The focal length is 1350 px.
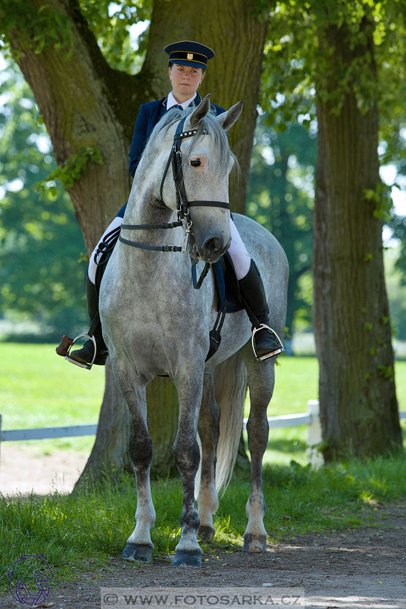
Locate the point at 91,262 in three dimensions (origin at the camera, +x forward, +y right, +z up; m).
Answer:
(10.51, -0.87, 0.32)

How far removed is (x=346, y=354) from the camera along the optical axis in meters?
19.5

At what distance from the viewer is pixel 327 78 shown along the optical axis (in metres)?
19.7

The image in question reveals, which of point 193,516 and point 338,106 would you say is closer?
point 193,516

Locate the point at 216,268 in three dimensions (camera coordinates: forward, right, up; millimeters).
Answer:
(10180, 103, 271)

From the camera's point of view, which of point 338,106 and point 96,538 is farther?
point 338,106

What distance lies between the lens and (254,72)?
14.7 m

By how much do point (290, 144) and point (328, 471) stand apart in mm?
63067

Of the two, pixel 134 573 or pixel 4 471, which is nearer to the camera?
pixel 134 573

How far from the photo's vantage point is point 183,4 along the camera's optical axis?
570 inches

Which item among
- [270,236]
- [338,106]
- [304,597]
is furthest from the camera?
[338,106]

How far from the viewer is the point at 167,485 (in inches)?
506

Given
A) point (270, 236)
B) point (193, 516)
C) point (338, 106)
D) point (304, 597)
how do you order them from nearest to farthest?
1. point (304, 597)
2. point (193, 516)
3. point (270, 236)
4. point (338, 106)

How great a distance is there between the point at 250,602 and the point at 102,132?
25.2ft

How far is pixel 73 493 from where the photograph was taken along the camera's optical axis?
12687mm

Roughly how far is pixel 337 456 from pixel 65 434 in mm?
4314

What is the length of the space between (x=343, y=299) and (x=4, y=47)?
6.69 m

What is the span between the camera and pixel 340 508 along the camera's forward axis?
13.8 metres

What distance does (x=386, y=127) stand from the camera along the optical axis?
91.5ft

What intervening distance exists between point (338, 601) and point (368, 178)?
12800 millimetres

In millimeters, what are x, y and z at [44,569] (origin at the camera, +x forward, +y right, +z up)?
(8398, -991, -1656)

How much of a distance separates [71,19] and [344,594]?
8.31 meters

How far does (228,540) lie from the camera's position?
36.3 feet
